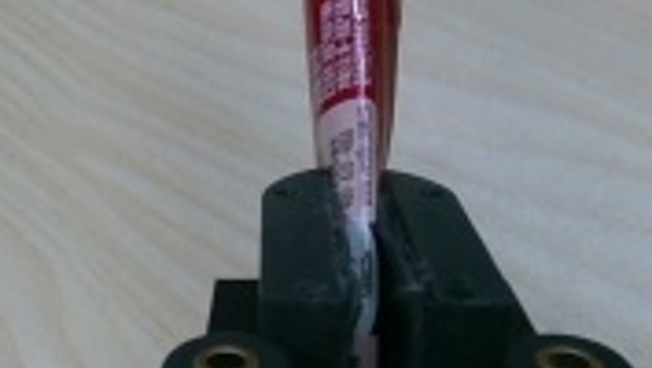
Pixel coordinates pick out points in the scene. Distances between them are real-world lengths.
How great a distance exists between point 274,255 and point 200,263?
10.8 centimetres

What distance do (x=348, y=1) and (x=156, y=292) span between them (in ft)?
0.344

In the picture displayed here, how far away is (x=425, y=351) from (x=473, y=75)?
13.7 centimetres

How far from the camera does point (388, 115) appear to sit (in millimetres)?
110

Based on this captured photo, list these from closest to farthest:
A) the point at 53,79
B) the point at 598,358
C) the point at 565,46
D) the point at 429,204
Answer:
1. the point at 598,358
2. the point at 429,204
3. the point at 565,46
4. the point at 53,79

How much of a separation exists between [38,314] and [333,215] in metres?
0.122

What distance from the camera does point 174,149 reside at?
0.209 metres

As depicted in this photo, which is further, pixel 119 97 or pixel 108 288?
pixel 119 97

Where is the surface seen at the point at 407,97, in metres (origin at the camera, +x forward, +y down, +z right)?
(0.205, -0.022, 0.020)

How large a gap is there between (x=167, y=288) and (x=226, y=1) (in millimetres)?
90

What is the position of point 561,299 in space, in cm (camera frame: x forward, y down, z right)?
(17.2, 2.5, 4.9)

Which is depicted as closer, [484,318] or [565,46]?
[484,318]

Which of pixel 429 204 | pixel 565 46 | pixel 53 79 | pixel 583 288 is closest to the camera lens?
pixel 429 204

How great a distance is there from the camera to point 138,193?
204mm

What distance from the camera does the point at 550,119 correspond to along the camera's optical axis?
0.637 ft

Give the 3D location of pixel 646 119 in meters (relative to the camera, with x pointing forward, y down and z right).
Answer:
(0.190, -0.015, 0.074)

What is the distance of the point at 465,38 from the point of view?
211mm

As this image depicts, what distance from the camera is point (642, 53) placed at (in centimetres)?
19.9

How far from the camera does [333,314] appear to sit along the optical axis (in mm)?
78

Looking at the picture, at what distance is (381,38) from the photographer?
10.8cm

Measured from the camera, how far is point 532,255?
17.8cm

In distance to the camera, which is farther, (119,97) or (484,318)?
(119,97)

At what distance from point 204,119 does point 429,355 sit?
0.145 meters
